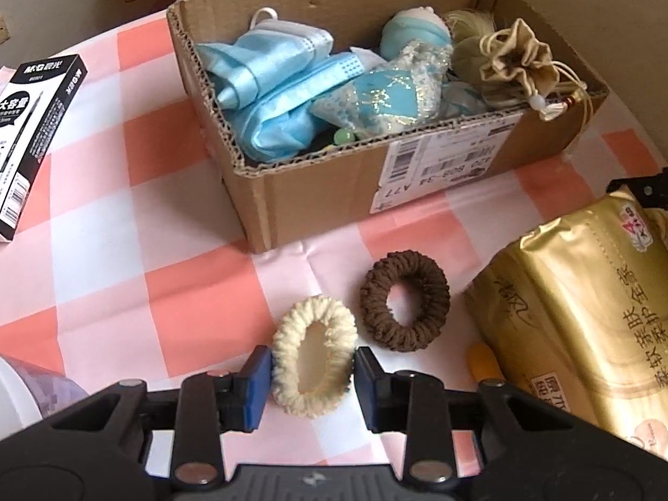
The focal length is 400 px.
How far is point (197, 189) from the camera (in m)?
0.209
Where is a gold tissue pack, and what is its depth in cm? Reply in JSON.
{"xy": [597, 330], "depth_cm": 12.1}
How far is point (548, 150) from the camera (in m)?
0.213
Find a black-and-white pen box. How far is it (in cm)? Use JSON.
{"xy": [13, 148], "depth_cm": 19.8}
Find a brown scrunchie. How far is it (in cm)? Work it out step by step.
Pixel: (434, 287)
Opposite edges: (397, 251), (412, 351)
Size in the image = sqrt((412 - 397)**2 + (351 - 251)**2) = 101 px
Physical size ~ 4.6 cm
Depth = focal length * physical size / size in the image = 400 * 4.6 / 101 = 18.2 cm
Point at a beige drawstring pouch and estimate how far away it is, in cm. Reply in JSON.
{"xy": [517, 62], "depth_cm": 15.1}
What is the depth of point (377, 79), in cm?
17.5
